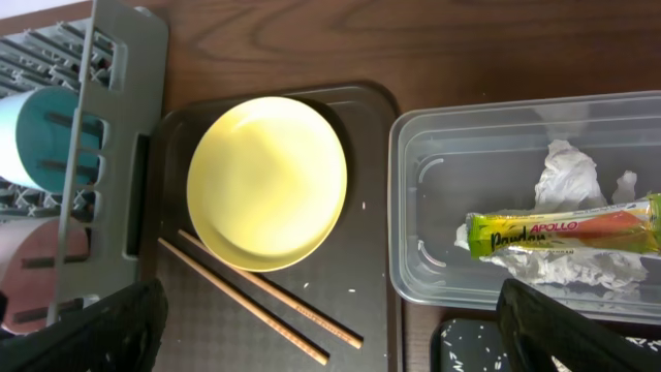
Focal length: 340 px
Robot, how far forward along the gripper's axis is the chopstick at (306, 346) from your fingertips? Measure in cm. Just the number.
16.4

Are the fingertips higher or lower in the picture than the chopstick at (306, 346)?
higher

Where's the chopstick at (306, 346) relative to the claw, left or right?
left

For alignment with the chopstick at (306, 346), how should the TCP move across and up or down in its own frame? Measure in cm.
2.2 left, then 21.4 down

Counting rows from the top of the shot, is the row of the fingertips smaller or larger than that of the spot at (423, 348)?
smaller

